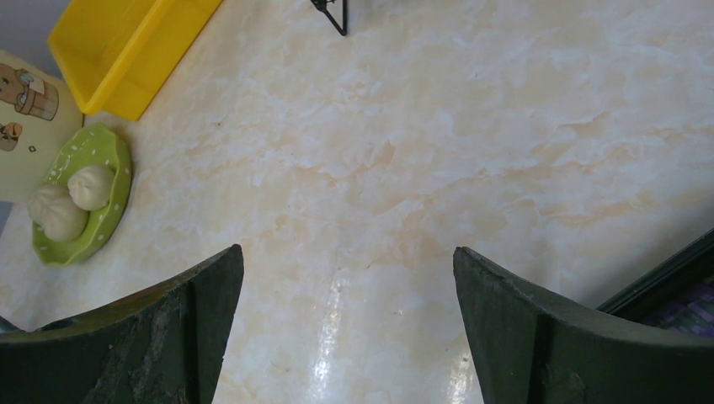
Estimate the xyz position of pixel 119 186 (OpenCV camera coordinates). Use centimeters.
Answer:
(-28.9, -2.2, 43.9)

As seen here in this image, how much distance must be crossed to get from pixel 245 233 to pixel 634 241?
0.298 meters

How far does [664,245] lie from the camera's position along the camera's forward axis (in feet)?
0.647

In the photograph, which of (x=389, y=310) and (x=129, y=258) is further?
(x=129, y=258)

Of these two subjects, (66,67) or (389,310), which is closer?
(389,310)

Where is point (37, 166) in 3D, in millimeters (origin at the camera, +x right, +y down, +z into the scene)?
(-453, -54, 509)

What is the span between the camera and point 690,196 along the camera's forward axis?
0.197 metres

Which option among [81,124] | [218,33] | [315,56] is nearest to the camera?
[315,56]

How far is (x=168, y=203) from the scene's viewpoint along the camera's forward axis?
0.411m

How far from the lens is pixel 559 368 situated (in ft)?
0.240

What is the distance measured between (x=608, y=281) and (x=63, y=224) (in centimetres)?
56.0

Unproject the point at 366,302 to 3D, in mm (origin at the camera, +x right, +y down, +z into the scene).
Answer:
(7, 73, 270)

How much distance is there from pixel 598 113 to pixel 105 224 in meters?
0.507

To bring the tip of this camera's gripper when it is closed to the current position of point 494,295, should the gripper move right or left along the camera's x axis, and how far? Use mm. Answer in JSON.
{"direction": "right", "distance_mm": 44}

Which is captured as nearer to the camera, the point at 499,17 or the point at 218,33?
the point at 499,17

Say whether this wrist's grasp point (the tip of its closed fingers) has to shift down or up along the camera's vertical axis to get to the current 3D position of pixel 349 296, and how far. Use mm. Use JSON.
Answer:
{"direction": "down", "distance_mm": 50}

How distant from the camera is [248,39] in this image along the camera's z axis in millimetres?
420

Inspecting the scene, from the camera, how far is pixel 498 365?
104 millimetres

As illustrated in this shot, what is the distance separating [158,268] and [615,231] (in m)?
0.411

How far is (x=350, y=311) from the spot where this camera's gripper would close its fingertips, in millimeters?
139

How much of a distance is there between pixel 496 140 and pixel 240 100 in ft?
0.905

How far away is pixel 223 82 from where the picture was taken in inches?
16.58

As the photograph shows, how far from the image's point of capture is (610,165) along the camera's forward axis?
21.9 centimetres

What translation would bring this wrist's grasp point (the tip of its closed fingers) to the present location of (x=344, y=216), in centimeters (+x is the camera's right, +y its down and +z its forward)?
(-0.6, -1.0, 14.9)

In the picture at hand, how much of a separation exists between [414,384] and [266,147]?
249mm

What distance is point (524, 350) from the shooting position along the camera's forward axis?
0.287ft

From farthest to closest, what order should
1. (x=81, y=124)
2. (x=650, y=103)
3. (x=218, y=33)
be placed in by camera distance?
(x=81, y=124) > (x=218, y=33) > (x=650, y=103)
